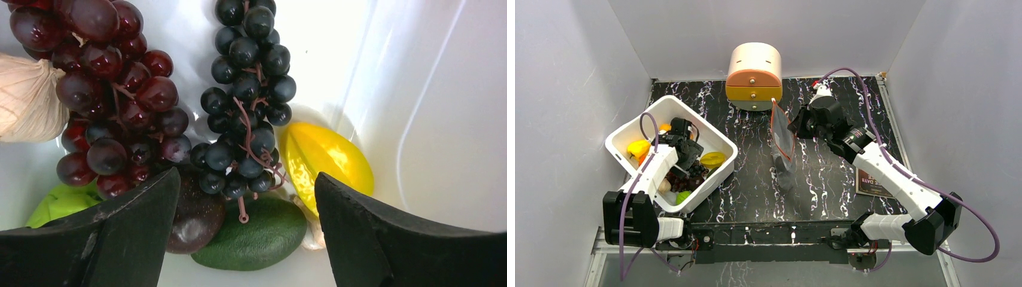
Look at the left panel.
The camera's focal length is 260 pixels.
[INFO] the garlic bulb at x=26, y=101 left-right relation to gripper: left
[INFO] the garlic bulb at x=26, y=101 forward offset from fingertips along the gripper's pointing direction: 1.6 cm
